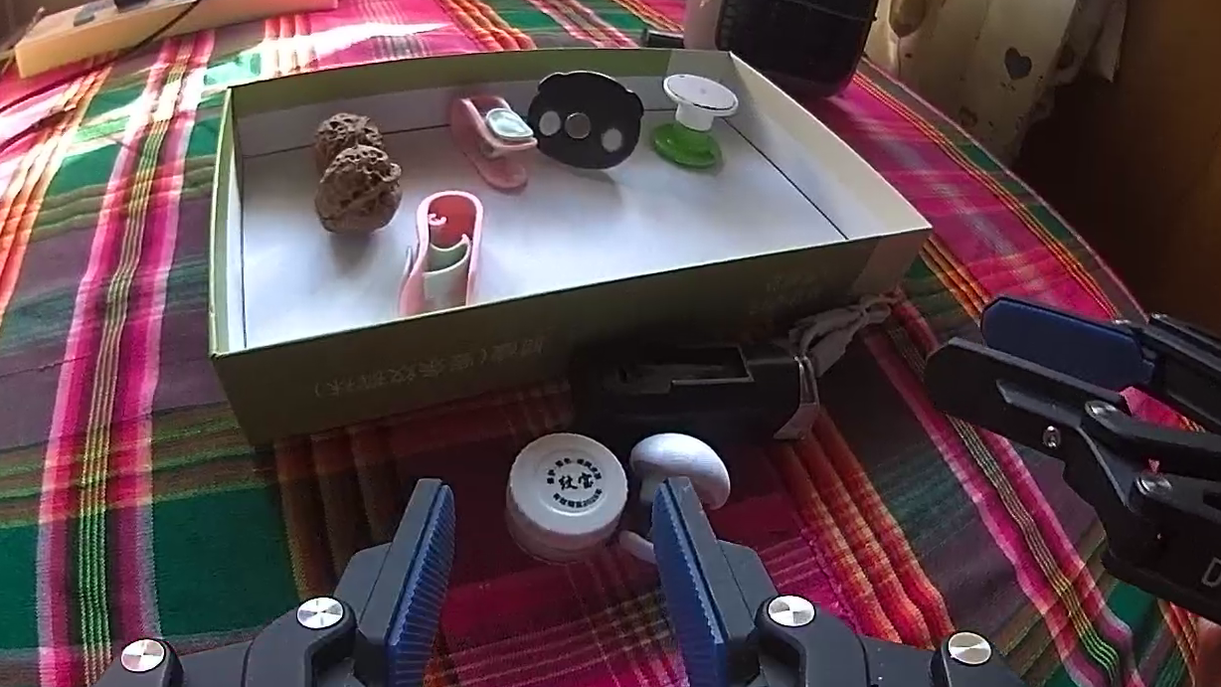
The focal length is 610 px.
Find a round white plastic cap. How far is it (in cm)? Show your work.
Location: (567, 494)
Opposite edges: (566, 433), (566, 560)
Apparent size = 560 - 433 = 127 px
Physical size ≈ 2.9 cm
Depth = focal length * physical size / apparent size = 610 * 2.9 / 127 = 13.9 cm
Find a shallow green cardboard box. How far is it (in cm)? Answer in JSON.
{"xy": [452, 350], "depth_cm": 14.6}
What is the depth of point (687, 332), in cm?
17.8
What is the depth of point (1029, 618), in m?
0.13
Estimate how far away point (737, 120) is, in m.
0.29
